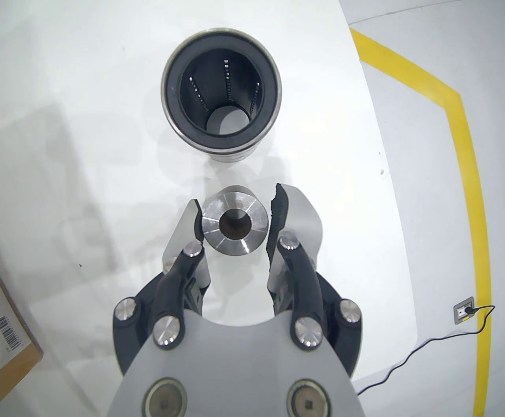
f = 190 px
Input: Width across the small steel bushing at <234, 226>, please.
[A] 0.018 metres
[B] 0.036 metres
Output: B
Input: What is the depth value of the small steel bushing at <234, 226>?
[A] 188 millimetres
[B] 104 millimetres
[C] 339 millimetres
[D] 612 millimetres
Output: B
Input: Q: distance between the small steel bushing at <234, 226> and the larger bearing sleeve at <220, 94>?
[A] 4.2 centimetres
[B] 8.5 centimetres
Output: B
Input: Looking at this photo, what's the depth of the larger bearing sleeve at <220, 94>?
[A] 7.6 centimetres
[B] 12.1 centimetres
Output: B
